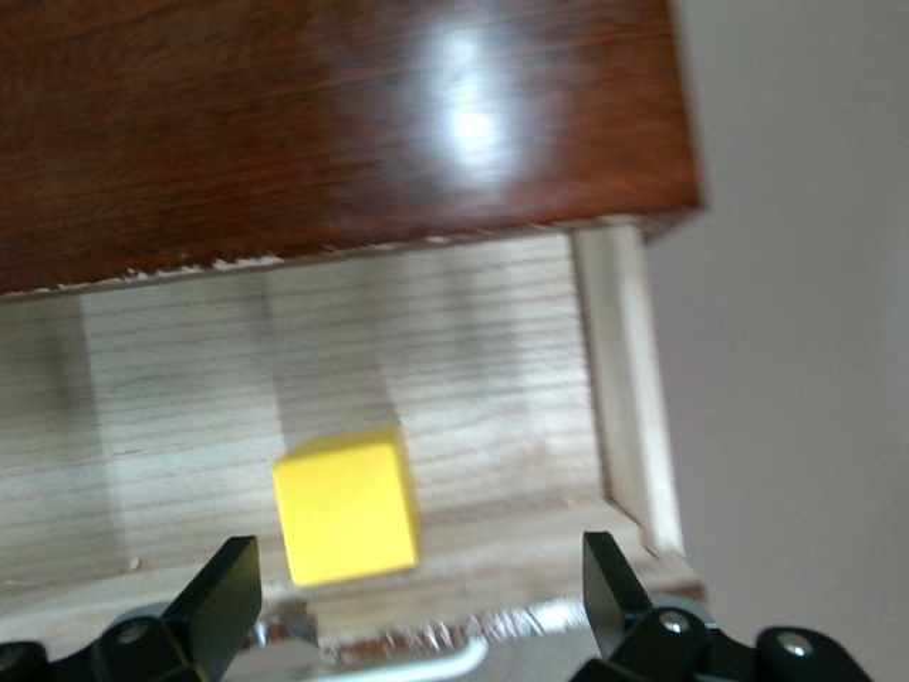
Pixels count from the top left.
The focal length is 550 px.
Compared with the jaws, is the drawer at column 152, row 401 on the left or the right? left
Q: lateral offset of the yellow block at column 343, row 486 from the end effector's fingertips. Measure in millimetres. 33 millimetres left
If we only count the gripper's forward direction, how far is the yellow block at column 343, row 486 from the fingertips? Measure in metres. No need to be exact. 0.05 metres
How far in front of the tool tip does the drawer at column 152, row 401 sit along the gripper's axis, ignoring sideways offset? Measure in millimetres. 98 millimetres
